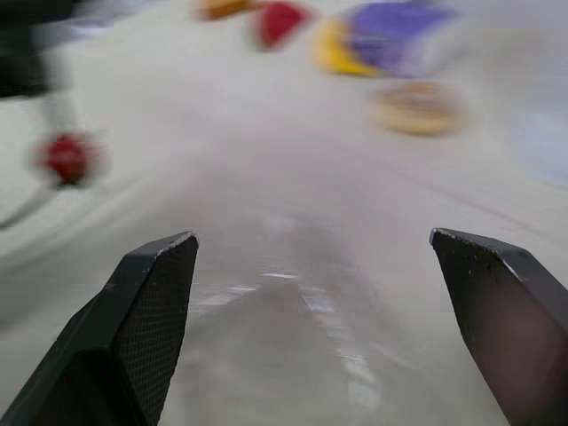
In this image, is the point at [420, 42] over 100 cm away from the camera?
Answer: No.
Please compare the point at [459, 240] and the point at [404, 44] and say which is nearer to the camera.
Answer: The point at [459, 240].
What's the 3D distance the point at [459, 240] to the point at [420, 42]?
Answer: ~43.4 cm.
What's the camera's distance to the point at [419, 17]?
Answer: ~43.7 cm.
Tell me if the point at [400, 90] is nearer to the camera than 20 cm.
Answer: No.
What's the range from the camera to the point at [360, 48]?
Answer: ~48.0 cm.
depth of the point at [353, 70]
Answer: ~48.1 cm.
